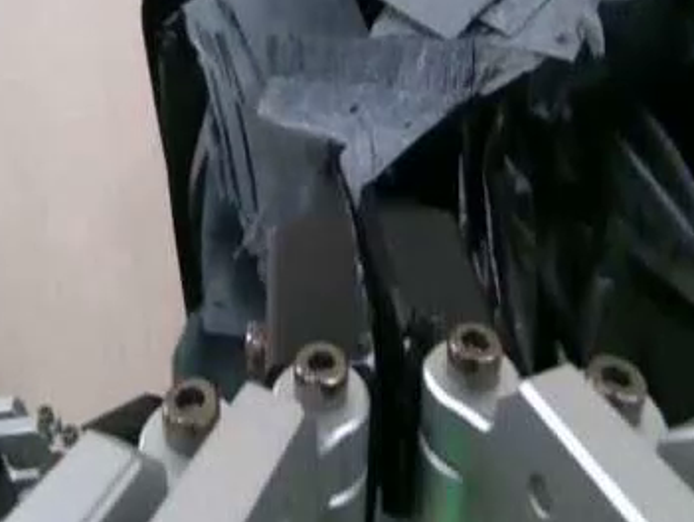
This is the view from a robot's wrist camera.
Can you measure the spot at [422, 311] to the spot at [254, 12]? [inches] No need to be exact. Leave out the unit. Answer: 5
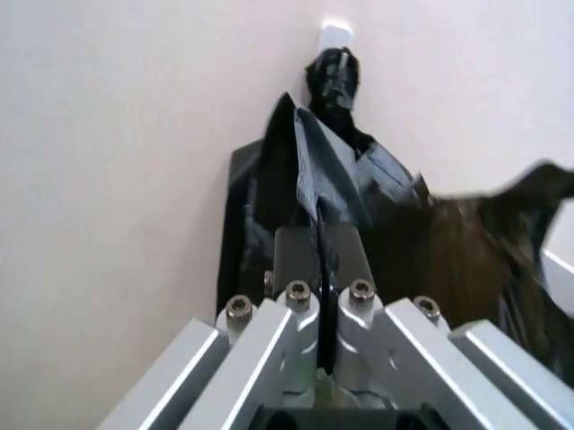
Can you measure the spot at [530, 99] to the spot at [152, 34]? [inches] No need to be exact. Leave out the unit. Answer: 28
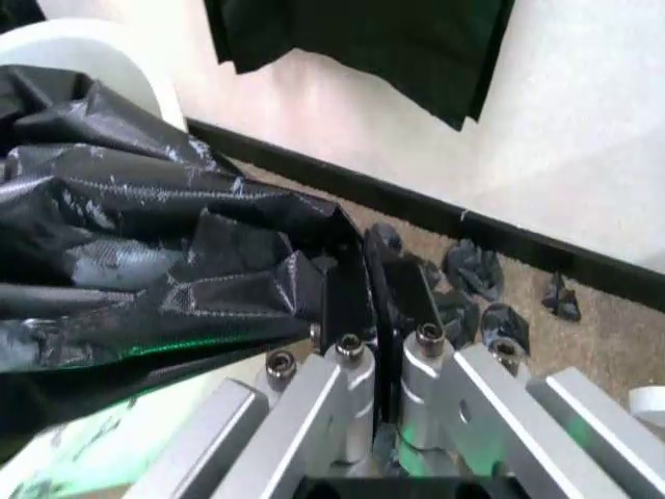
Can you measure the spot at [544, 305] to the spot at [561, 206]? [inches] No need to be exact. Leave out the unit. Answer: 5
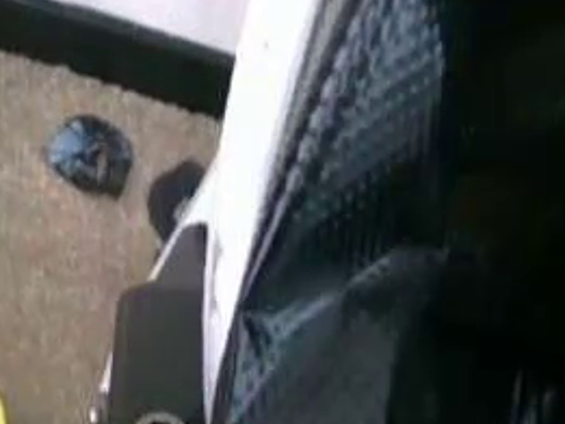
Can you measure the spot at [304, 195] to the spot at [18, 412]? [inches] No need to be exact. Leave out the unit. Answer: 16
